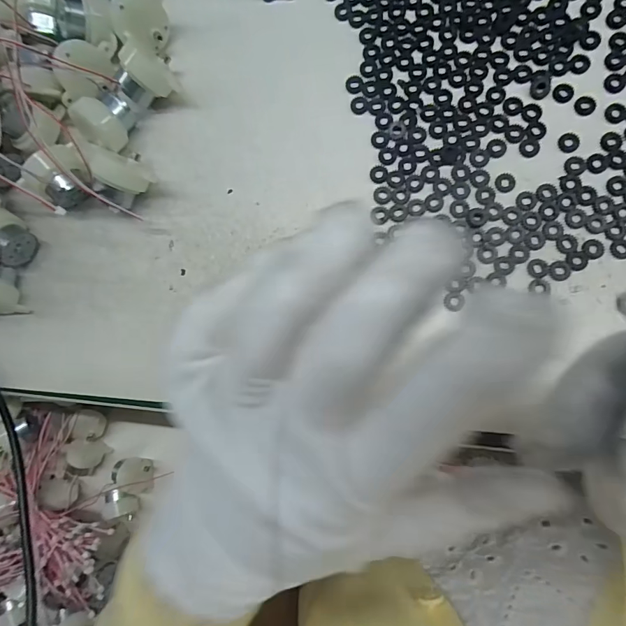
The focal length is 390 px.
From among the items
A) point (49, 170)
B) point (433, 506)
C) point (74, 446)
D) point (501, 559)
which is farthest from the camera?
point (74, 446)

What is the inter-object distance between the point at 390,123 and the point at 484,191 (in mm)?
67

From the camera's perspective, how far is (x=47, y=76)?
24.1 centimetres

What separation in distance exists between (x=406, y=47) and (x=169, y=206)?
17.1cm

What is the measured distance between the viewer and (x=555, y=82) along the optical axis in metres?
0.219

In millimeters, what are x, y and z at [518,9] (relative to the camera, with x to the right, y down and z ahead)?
(117, -172, 224)

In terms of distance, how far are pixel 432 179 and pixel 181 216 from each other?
15.2 cm

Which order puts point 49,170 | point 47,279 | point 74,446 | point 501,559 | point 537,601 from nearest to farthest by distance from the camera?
point 537,601 → point 501,559 → point 49,170 → point 47,279 → point 74,446

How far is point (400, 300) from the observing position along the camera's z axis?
0.329ft

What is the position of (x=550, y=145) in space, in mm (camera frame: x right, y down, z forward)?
(130, -92, 217)

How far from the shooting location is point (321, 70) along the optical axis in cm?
24.0

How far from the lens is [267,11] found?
0.813 feet

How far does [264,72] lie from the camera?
9.71 inches

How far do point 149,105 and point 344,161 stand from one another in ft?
0.424

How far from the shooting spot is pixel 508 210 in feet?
0.714

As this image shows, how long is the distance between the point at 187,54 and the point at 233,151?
72mm

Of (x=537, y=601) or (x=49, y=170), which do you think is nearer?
(x=537, y=601)

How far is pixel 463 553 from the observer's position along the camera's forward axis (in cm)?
22.0

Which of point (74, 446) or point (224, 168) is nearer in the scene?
point (224, 168)

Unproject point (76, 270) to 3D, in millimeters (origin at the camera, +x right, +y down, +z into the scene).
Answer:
(-153, -28, 255)

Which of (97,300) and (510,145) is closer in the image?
(510,145)

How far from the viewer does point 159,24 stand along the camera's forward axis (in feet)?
0.801

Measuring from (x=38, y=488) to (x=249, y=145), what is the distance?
0.366m
